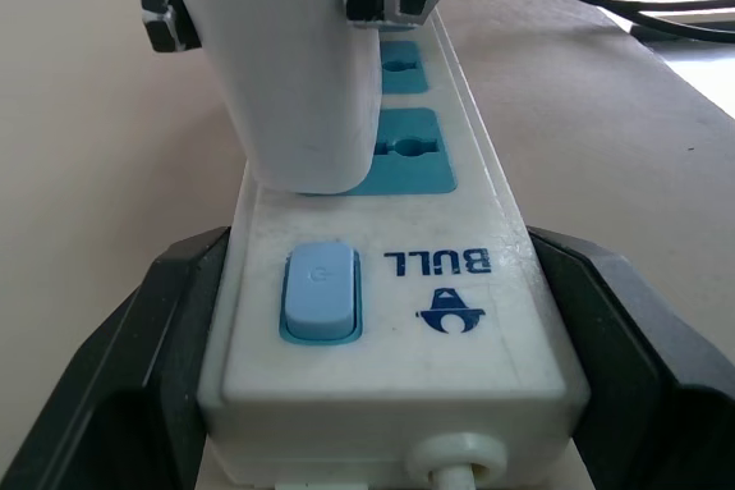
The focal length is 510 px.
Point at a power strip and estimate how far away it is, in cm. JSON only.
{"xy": [458, 374], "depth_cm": 7.2}
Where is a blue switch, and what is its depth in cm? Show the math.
Position in the image: (321, 307)
Edges: (284, 292), (357, 292)
Span in the image = 357 - 284 = 73 px
Physical span ~ 1.1 cm
Distance from the camera = focal length * physical span / span in the image = 510 * 1.1 / 73 = 7.7 cm
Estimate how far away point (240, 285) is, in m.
0.085
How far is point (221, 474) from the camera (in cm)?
9.1
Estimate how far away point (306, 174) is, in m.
0.091
